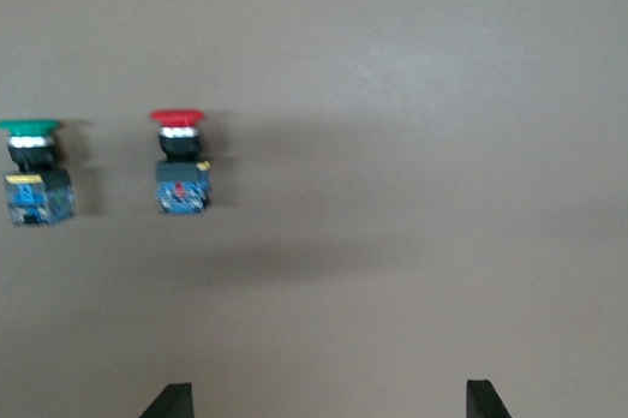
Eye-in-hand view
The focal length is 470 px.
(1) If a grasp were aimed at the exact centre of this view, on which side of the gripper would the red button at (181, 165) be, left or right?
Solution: left
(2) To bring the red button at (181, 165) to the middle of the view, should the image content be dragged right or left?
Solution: right
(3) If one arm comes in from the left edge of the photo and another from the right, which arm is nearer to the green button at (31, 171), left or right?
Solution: left
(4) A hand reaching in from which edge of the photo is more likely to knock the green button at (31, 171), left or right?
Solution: left
